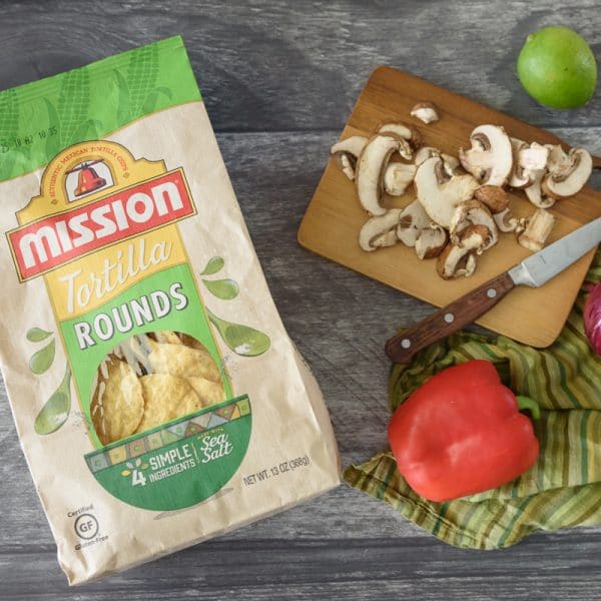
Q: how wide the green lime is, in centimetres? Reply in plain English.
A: Just about 5.1 centimeters.
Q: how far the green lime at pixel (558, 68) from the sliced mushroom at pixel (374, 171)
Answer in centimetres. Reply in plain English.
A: About 13.8 centimeters, straight-line.
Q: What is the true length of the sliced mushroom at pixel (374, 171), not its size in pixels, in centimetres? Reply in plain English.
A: 5.2 centimeters end to end.
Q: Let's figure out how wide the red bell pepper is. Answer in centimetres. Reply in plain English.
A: 8.1 centimeters or so.
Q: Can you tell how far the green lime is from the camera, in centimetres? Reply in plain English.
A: Its depth is about 73.5 centimeters.
